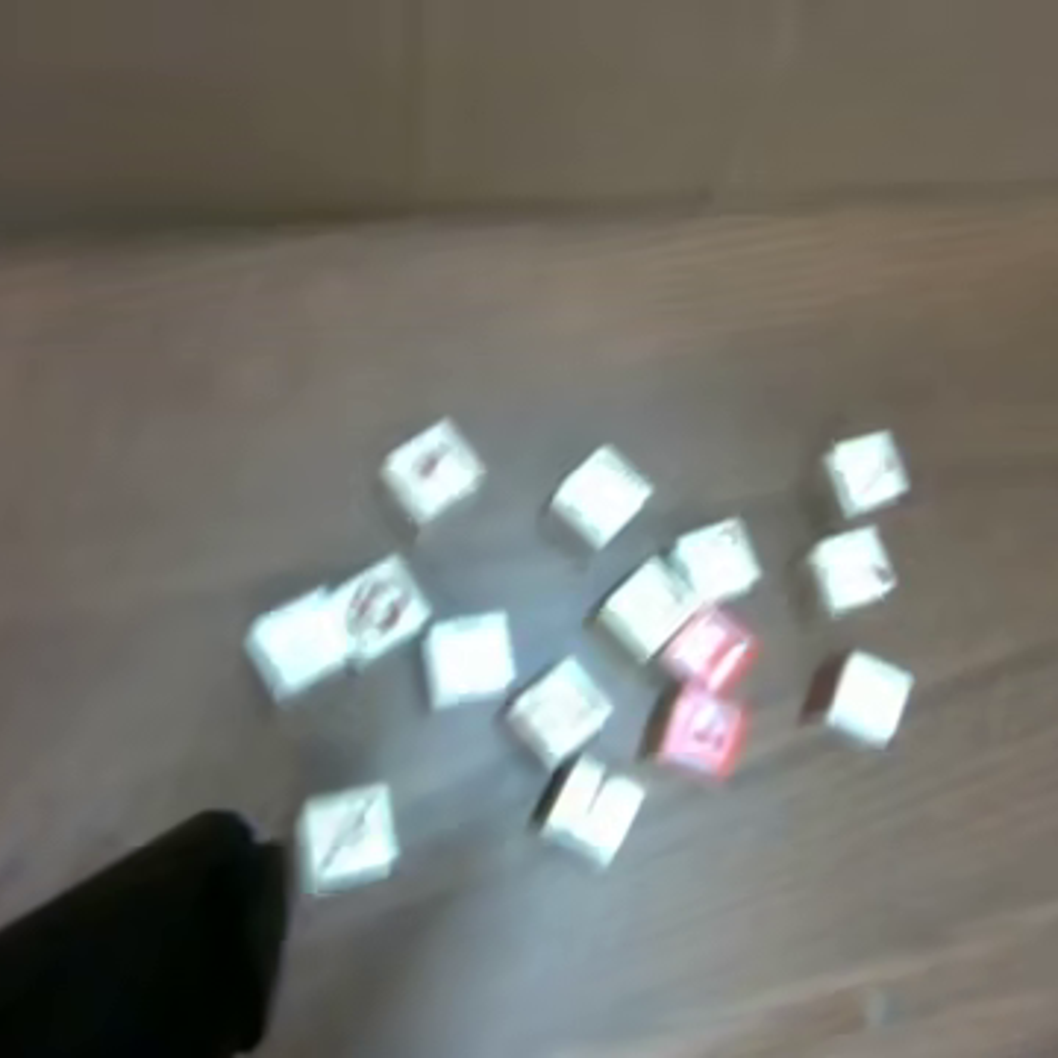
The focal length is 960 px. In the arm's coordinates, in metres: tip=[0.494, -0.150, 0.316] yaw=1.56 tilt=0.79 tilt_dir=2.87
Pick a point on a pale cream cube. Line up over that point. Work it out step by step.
Pale cream cube: at (603, 495)
Going straight down, the gripper lands at: (449, 833)
Gap right in the image ≈ 0.053 m
Gap up in the image ≈ 0.141 m
Image right, in the arm's axes = (cos(yaw), sin(yaw)) = (cos(1.56), sin(1.56)) = (0.011, 1.000)
Image up, in the arm's axes = (-sin(yaw), cos(yaw)) = (-1.000, 0.011)
Move = gap right × image right + gap up × image up = 0.053 × (0.011, 1.000) + 0.141 × (-1.000, 0.011) = (-0.140, 0.055) m
Target = tip + move = (0.494, -0.150) + (-0.140, 0.055) = (0.354, -0.095) m
Distance to move = √((-0.140)² + 0.055²) = 0.150 m
Lined up before moving (within 0.02 m)? 0.150 ≥ 0.02, so no
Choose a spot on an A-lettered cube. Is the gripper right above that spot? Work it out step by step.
A-lettered cube: at (348, 839)
Going straight down, the gripper lands at: (449, 833)
Gap right in the image ≈ -0.039 m
Gap up in the image ≈ -0.002 m
Image right, in the arm's axes = (cos(yaw), sin(yaw)) = (cos(1.56), sin(1.56)) = (0.011, 1.000)
Image up, in the arm's axes = (-sin(yaw), cos(yaw)) = (-1.000, 0.011)
Move = gap right × image right + gap up × image up = -0.039 × (0.011, 1.000) + (-0.002) × (-1.000, 0.011) = (0.002, -0.039) m
Target = tip + move = (0.494, -0.150) + (0.002, -0.039) = (0.496, -0.189) m
Distance to move = √(0.002² + (-0.039)²) = 0.039 m
Lined up (within 0.02 m)? 0.039 ≥ 0.02, so no
